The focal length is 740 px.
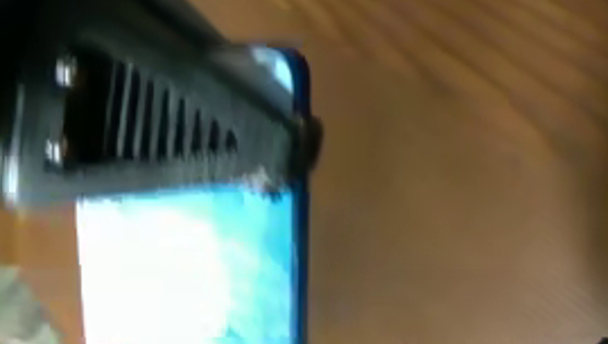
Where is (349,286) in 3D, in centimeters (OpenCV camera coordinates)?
(2.8, 6.7, 43.3)

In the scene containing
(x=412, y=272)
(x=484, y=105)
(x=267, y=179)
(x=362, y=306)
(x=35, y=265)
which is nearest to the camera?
(x=267, y=179)

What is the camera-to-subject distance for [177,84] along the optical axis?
0.630 ft

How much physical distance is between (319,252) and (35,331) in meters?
0.740

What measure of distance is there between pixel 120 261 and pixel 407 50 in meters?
0.221

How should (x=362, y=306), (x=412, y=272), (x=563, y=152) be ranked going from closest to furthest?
(x=563, y=152), (x=412, y=272), (x=362, y=306)

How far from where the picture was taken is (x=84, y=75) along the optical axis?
19.9 centimetres

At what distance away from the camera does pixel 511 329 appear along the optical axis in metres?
0.336

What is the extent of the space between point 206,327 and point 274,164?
0.061 metres

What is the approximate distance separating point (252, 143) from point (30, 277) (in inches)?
31.78

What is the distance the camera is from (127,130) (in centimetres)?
20.2

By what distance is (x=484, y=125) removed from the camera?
352 millimetres

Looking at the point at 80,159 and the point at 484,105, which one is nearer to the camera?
the point at 80,159

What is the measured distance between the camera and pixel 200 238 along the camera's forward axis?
0.702 feet

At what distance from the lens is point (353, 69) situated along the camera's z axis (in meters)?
0.434

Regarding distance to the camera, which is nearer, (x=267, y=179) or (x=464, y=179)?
(x=267, y=179)

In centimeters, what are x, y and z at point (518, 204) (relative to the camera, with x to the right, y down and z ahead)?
(10.0, 1.5, 33.5)

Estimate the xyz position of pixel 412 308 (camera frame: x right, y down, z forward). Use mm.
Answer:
(59, 73, 390)

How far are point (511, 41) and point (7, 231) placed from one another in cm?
79.8

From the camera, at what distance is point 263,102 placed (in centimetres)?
18.8

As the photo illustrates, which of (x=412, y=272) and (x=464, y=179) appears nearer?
(x=464, y=179)

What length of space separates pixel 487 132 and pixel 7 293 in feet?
2.763

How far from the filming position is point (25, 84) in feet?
0.660
